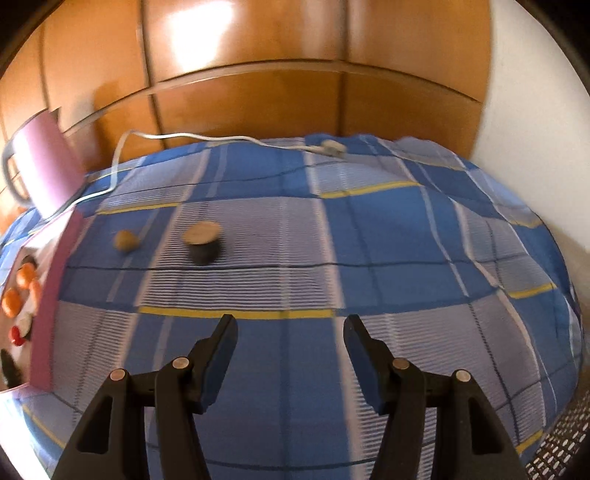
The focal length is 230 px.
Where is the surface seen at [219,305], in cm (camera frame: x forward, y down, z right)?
(16.8, 3.7, -5.5)

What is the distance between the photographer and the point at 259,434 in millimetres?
102

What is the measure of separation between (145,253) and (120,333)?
9.3 cm

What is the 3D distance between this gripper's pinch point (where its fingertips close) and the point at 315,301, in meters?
0.043

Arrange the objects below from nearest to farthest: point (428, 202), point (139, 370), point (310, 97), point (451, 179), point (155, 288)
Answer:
point (139, 370) → point (155, 288) → point (428, 202) → point (451, 179) → point (310, 97)

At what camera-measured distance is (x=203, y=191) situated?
0.913ft

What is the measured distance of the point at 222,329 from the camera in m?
0.095

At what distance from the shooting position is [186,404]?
55 mm

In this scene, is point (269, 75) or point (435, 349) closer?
point (435, 349)

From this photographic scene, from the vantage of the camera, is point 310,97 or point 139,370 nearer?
point 139,370

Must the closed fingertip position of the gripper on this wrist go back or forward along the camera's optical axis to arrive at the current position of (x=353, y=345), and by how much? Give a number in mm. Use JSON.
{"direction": "back", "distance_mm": 35}

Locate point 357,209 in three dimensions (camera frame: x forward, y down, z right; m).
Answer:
(0.244, -0.055, 0.075)

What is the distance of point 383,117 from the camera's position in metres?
0.378

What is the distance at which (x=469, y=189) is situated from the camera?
292 millimetres

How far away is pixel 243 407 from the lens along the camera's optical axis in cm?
11.5

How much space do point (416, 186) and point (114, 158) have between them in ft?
2.064

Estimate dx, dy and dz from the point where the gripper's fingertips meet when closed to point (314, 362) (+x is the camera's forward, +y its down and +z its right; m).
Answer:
(0.007, 0.031, 0.015)

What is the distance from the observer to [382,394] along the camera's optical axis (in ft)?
0.202

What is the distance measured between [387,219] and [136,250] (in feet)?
0.918

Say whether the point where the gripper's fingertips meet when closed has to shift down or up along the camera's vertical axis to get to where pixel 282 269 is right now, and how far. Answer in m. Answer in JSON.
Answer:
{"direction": "up", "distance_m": 0.027}

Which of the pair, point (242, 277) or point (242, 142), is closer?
point (242, 277)

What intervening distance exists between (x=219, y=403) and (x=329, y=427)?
0.225ft

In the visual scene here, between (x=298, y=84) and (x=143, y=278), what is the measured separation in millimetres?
408

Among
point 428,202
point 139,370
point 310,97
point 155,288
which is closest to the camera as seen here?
point 139,370

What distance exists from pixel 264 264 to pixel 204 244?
5.5cm

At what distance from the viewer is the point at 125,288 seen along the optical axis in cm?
17.5

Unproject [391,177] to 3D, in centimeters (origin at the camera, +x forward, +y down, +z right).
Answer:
(24.5, -9.8, 12.3)
